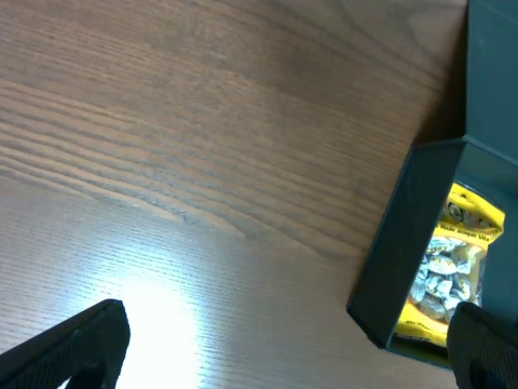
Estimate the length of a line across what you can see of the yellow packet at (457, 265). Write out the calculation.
Actual span ≈ 15.6 cm
Opposite edges: (428, 340), (484, 199)
Apparent span = √((484 - 428)² + (340 - 199)²) = 152 px
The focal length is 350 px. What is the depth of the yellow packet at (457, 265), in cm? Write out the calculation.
Distance = focal length · actual span / apparent span = 350 · 15.6 / 152 = 35.9 cm
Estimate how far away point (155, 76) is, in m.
0.31
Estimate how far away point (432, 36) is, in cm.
35.5
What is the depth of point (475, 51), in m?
0.34
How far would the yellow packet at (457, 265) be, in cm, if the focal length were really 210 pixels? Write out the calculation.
Distance = focal length · actual span / apparent span = 210 · 15.6 / 152 = 21.6 cm
